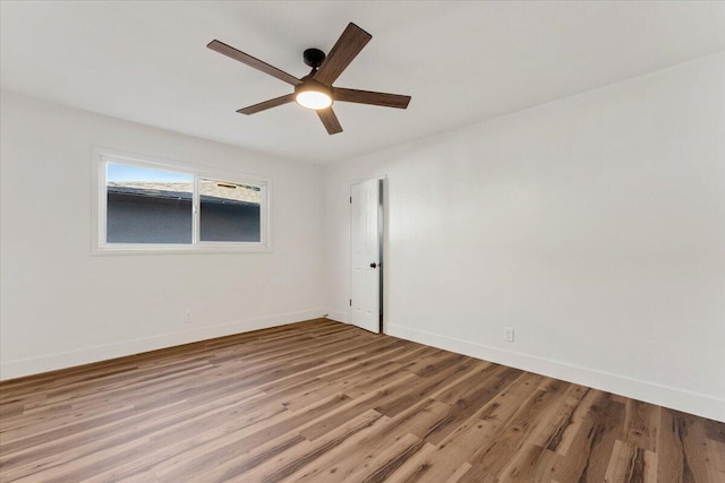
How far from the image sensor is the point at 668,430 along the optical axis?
2051 millimetres

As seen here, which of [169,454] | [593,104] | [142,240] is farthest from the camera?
[142,240]

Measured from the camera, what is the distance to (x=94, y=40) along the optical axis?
2.08 meters

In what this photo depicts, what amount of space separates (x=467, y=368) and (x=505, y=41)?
2744mm

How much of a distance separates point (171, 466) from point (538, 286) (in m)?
3.07

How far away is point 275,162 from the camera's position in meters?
4.69

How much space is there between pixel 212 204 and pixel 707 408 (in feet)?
16.7

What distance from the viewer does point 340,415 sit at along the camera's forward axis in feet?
7.27

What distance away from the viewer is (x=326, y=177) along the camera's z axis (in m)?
5.28

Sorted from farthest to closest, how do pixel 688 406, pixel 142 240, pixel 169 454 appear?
pixel 142 240 > pixel 688 406 > pixel 169 454

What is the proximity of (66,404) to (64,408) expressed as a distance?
0.08 m

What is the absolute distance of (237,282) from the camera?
4285 mm

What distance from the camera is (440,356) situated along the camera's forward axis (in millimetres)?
3398

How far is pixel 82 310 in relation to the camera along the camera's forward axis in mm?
3123

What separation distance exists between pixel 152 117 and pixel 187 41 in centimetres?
157

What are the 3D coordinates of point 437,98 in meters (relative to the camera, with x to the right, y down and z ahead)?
(0.68, -1.29, 2.86)

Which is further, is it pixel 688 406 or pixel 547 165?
pixel 547 165

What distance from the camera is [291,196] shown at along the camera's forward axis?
4.89 meters

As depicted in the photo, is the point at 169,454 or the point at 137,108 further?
the point at 137,108

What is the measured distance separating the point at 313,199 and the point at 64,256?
121 inches

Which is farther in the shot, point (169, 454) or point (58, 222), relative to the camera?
point (58, 222)

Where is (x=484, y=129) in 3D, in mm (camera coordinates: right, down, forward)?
(1293, -1191, 3367)

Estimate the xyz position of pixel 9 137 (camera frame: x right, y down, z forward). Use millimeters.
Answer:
(-3099, -915, 2785)
